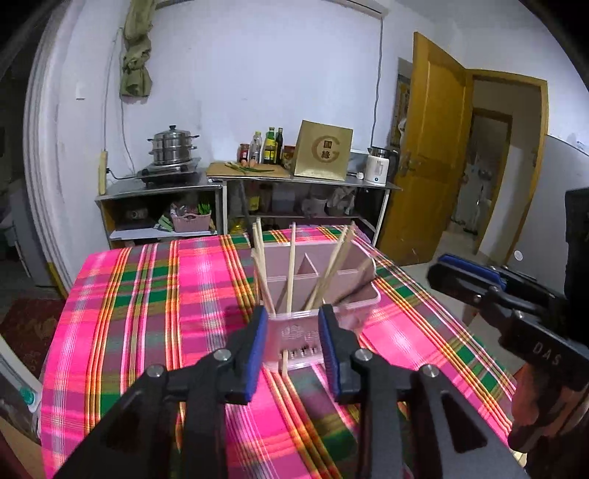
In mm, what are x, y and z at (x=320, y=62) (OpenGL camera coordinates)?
(208, 1344, -1167)

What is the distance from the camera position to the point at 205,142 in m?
1.31

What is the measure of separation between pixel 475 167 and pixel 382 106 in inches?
102.59

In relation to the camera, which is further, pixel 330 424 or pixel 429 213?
pixel 429 213

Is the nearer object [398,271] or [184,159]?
[398,271]

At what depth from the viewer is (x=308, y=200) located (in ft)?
5.21

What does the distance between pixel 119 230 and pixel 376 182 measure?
158.9cm

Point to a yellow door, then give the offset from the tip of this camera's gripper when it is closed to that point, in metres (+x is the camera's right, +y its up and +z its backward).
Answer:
(438, 166), offset (1.168, 0.722, -1.292)

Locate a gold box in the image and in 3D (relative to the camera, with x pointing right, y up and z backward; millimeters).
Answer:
(324,151), at (176, 540, -1114)

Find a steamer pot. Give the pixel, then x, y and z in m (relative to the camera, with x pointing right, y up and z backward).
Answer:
[171, 146], at (-0.645, 0.577, -1.000)

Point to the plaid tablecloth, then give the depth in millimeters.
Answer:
[155,295], 360 millimeters

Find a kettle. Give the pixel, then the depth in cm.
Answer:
(377, 170), 123.6 cm

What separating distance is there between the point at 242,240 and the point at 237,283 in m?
0.17

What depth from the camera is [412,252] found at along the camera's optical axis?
1818 millimetres

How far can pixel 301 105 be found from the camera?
133.3cm

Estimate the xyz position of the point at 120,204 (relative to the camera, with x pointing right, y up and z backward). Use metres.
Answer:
(-1.014, 0.289, -1.040)

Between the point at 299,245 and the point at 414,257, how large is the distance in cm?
193.0

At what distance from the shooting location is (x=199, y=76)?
1051 mm

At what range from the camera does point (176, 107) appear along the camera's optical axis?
111.8 cm

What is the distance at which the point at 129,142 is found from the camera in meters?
1.12

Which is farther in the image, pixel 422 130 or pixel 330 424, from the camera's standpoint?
pixel 422 130

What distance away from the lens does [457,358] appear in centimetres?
28.9

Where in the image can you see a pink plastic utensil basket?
[342, 299]
